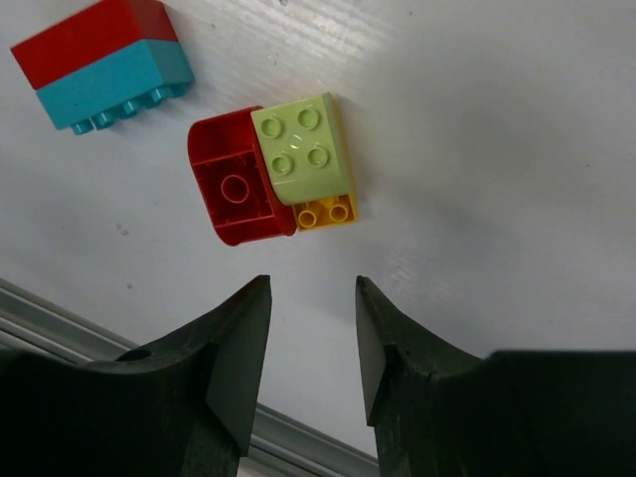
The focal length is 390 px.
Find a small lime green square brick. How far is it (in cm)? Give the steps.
Position in the image: (301, 141)
Edge pixels: (292, 103), (315, 200)
Size in pixels = √((315 - 292)² + (200 - 103)²) = 100 px
Actual size ≈ 4.3 cm
Distance = focal length · actual size / size in pixels = 390 · 4.3 / 100 = 16.8 cm
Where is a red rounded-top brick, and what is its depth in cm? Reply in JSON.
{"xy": [109, 25], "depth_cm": 16.4}
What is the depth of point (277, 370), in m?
0.266
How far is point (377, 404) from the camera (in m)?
0.091
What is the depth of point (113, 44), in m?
0.166
